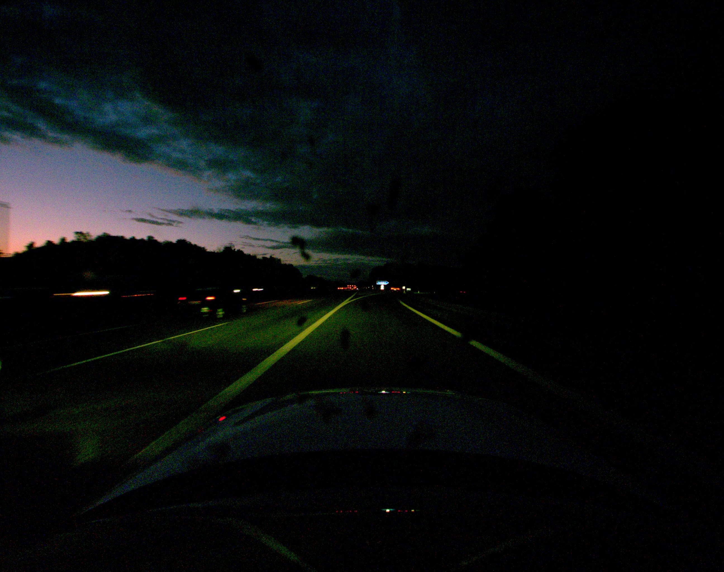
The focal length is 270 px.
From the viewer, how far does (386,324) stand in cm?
1046

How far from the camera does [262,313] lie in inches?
594

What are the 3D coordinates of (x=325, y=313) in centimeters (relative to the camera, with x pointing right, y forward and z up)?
(-225, 1462, -154)

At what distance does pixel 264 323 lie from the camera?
10.9 metres

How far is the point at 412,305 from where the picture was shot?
66.0ft

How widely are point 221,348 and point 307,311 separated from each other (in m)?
9.15

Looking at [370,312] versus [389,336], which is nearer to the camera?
[389,336]

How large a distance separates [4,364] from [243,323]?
6.10 metres

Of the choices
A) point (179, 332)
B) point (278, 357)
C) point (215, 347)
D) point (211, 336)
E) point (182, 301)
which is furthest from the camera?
point (182, 301)

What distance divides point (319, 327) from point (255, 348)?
328 cm

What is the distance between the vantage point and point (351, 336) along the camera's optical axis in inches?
311

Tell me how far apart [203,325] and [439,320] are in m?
9.46

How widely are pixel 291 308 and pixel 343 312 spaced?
4791mm

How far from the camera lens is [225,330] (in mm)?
9262

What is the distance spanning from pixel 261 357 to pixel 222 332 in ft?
13.6

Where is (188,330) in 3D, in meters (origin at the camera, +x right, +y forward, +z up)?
(-6.13, 9.29, -1.57)

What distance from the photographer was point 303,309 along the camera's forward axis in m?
16.8

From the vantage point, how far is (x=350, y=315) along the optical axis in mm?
13381

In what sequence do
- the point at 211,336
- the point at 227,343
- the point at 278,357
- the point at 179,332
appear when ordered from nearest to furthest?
1. the point at 278,357
2. the point at 227,343
3. the point at 211,336
4. the point at 179,332

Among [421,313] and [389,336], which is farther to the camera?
[421,313]

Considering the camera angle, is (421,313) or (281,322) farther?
(421,313)

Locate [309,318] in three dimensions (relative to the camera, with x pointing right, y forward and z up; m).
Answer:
(-2.63, 12.42, -1.55)

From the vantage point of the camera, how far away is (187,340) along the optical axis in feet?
24.9
